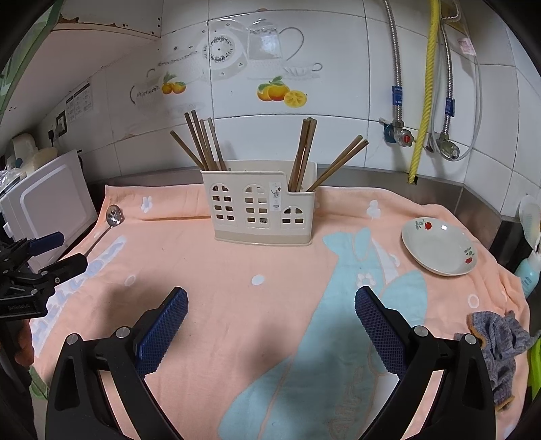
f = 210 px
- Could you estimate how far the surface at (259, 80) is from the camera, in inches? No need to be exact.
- 13 in
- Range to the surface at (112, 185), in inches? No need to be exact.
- 19 in
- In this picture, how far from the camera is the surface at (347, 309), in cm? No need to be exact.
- 26 cm
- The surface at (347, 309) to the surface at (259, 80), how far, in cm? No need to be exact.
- 44 cm
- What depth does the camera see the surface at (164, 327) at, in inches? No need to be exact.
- 3 in
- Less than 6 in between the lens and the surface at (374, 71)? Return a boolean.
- False
